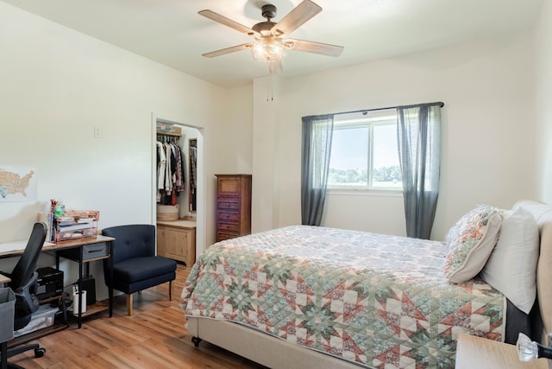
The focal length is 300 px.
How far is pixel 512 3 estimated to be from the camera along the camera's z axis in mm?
2469

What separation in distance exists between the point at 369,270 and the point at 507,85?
2637 millimetres

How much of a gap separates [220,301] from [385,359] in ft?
3.85

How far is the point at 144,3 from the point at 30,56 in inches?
46.0

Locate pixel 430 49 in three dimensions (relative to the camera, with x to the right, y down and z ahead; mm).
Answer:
(1749, -1520, 3377)

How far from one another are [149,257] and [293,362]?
2.20 m

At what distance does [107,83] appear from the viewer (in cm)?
326

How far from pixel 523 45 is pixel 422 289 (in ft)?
9.51

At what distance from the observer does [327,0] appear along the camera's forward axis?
243 cm

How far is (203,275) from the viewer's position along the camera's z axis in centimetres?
233

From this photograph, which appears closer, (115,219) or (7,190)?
(7,190)

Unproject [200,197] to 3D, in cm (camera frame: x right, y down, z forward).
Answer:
(-115, 20, 456)

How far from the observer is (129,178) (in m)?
3.51

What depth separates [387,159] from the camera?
3740 mm

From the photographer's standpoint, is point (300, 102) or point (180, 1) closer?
point (180, 1)

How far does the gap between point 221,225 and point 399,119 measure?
2.86 m

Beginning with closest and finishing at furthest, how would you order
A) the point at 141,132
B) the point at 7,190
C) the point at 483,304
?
1. the point at 483,304
2. the point at 7,190
3. the point at 141,132

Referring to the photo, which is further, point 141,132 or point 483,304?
point 141,132

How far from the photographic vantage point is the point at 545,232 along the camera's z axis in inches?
53.3

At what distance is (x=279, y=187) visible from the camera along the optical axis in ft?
14.6

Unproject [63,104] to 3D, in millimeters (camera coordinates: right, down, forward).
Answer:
(-2064, -779, 2902)

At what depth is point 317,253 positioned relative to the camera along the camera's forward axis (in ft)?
7.23

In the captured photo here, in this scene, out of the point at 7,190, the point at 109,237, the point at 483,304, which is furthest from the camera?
the point at 109,237
